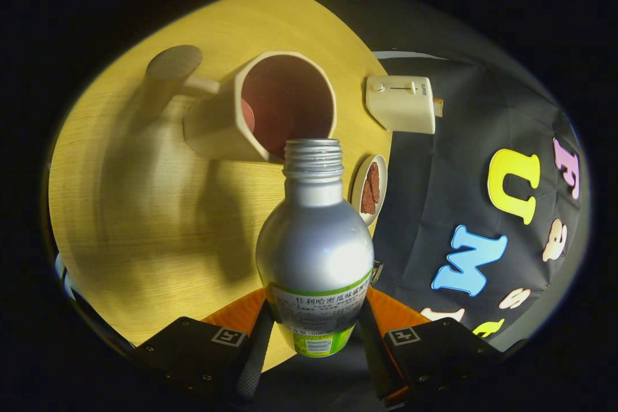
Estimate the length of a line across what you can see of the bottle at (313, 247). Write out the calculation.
Actual span ≈ 5.7 cm
Endpoints: (256, 247), (372, 247)
Span in pixels = 372 − 256 = 116 px
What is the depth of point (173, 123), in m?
0.125
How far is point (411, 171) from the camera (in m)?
0.676
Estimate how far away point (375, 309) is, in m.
0.100
